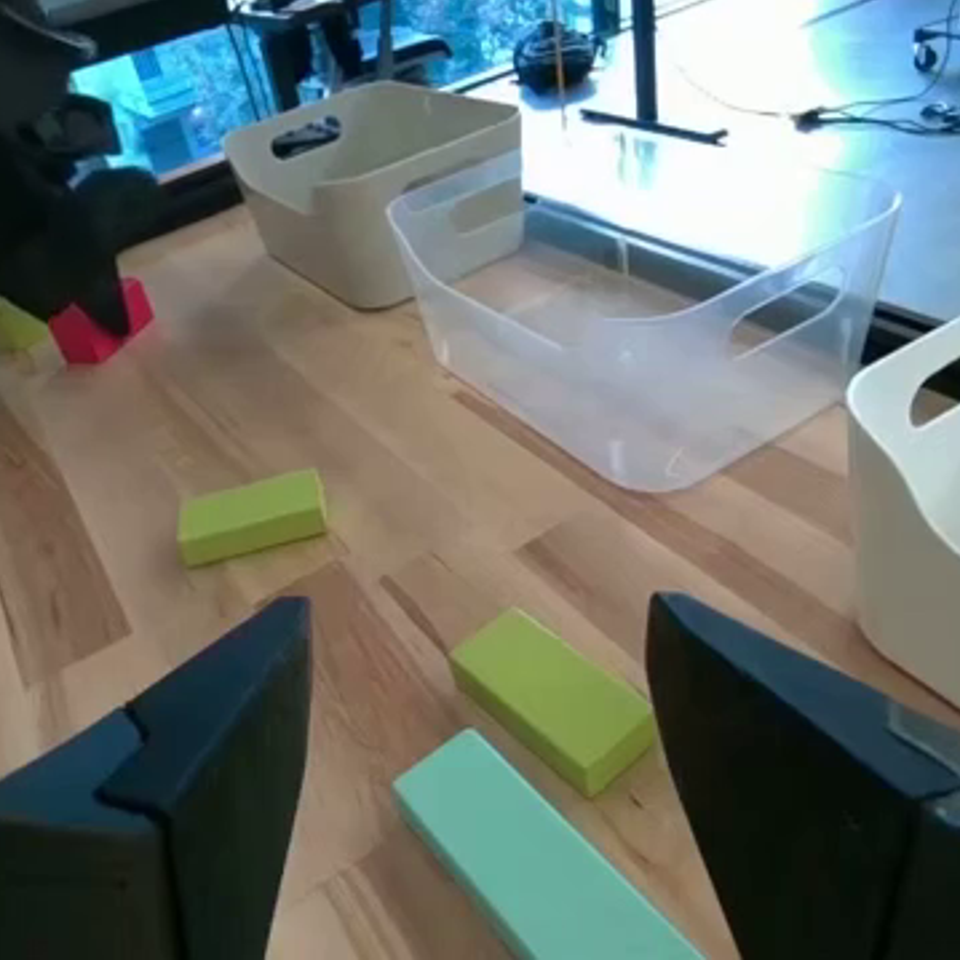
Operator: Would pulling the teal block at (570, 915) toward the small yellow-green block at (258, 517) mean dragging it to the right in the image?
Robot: no
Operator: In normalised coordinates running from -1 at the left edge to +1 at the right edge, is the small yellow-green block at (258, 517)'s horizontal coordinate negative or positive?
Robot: negative
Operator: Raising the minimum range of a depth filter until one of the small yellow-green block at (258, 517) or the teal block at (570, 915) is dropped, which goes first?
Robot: the teal block
